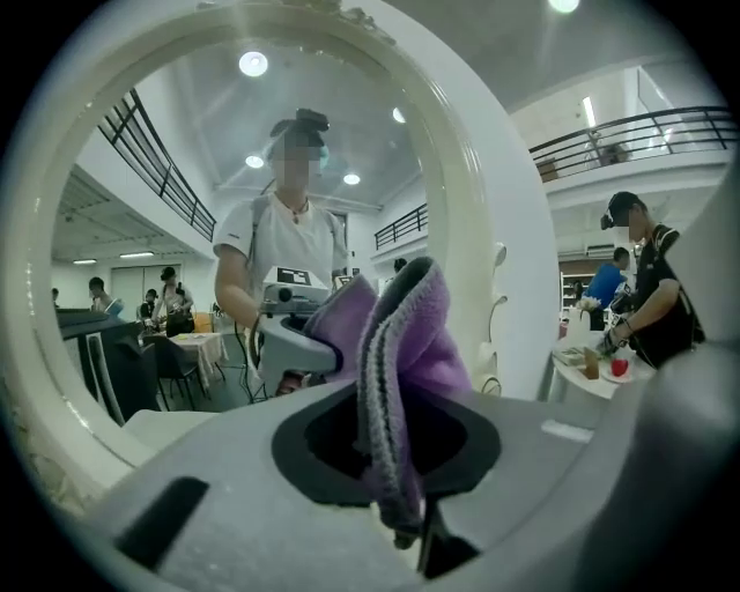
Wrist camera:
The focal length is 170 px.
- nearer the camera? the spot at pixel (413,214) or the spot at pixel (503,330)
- The spot at pixel (503,330).
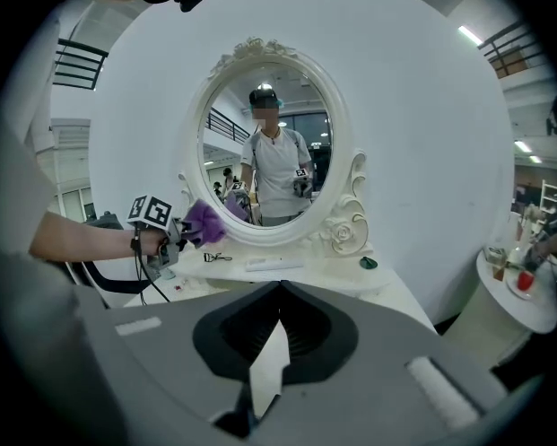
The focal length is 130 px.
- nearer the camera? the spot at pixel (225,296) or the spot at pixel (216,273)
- The spot at pixel (225,296).
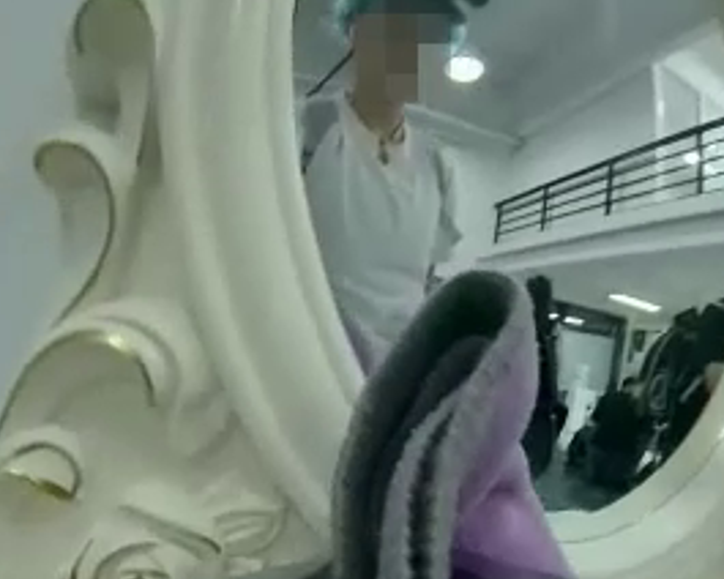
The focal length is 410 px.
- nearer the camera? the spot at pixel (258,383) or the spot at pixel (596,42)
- The spot at pixel (258,383).
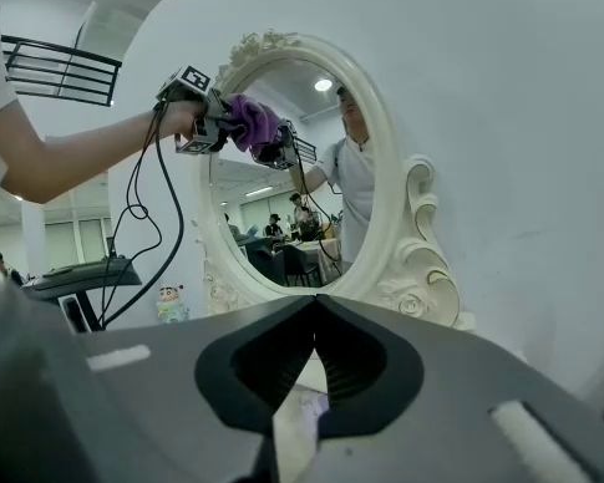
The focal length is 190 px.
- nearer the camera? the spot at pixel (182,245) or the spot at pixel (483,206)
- The spot at pixel (483,206).
